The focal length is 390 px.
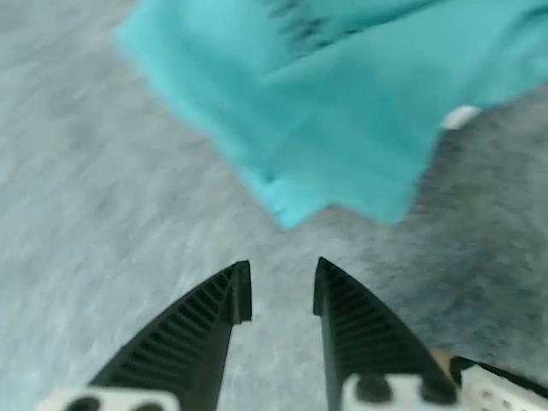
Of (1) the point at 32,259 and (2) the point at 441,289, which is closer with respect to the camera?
(2) the point at 441,289

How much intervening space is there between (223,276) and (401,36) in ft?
0.379

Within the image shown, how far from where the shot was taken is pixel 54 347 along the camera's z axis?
251 millimetres

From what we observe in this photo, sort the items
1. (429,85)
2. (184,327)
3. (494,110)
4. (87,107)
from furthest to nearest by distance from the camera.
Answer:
(87,107) → (494,110) → (429,85) → (184,327)

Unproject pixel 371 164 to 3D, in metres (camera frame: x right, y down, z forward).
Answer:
(0.044, -0.019, 0.173)

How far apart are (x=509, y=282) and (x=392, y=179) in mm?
91

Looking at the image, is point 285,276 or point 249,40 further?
point 285,276

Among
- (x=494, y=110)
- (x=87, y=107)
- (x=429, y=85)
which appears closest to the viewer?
(x=429, y=85)

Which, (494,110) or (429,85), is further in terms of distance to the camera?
(494,110)

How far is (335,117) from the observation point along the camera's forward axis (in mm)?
174

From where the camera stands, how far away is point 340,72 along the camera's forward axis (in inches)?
6.53

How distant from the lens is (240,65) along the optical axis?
0.180 m

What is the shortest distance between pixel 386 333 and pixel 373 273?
120mm

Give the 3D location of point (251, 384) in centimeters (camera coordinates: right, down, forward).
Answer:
(-1.3, 10.7, 23.3)

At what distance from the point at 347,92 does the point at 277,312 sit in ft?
0.411

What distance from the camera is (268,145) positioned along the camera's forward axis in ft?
0.600

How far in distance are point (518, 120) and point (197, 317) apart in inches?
6.97

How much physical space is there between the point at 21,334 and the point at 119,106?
6.48 inches

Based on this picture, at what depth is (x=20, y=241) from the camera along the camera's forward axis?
24.0cm

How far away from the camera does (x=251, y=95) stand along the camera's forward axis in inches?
7.11

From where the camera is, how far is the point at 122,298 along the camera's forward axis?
9.32 inches

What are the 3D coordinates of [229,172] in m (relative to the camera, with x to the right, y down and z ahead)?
(-0.024, -0.019, 0.214)

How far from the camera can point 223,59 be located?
0.587 feet
